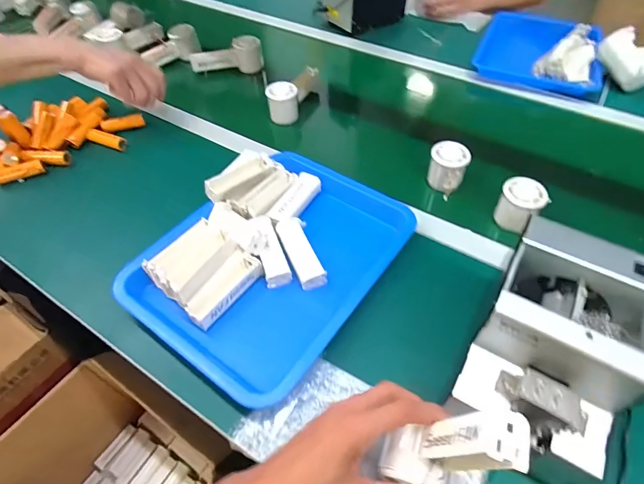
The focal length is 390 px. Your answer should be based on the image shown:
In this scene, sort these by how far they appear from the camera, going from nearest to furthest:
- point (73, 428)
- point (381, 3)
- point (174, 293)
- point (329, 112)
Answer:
point (174, 293), point (73, 428), point (381, 3), point (329, 112)

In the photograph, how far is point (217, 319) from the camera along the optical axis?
465 mm

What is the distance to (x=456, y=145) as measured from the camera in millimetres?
600

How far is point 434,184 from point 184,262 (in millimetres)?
399

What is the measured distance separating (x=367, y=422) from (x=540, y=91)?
84.2 centimetres

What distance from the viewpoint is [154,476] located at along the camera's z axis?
2.992 ft

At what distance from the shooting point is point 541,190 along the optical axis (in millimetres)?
532

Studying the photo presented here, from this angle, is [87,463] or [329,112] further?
[329,112]

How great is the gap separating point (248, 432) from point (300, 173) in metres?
0.368

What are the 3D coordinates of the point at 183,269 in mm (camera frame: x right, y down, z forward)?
(-159, 32, 447)

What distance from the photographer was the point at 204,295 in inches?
18.46

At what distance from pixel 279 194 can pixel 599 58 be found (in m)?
0.796

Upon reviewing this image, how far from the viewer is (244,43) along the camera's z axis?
0.852 metres

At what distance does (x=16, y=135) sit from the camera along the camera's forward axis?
26.11 inches

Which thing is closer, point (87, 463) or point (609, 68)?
point (609, 68)

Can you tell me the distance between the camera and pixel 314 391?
1.355 ft

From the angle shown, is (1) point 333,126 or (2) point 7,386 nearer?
(2) point 7,386

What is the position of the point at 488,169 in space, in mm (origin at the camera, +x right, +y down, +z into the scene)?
(260, -114, 594)

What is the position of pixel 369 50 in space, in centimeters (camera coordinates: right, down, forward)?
(11.7, -46.8, 94.1)

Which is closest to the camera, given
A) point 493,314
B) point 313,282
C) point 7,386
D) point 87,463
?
point 493,314

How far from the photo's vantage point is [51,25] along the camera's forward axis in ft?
3.493

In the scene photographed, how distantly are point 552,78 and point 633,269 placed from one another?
0.638 meters

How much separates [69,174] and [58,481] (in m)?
0.667
